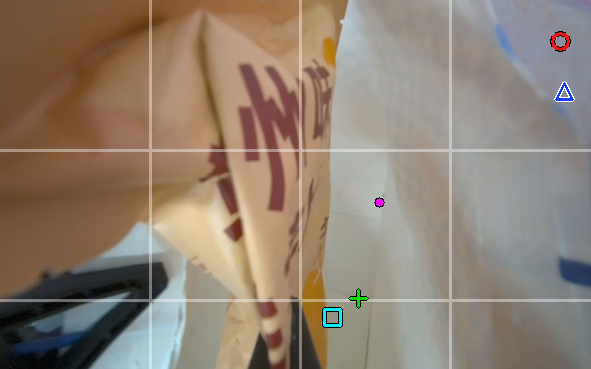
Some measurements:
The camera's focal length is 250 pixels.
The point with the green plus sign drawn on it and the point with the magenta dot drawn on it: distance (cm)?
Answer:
My estimate is 12.1 cm.
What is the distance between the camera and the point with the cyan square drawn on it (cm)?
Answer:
33.3 cm.
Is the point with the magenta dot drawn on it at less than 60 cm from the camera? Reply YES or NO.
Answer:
YES
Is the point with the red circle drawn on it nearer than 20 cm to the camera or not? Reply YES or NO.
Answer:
NO
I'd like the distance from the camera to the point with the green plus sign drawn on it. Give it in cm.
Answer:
Somewhere near 33.0 cm.
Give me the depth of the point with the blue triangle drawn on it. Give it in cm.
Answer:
Around 32.4 cm.
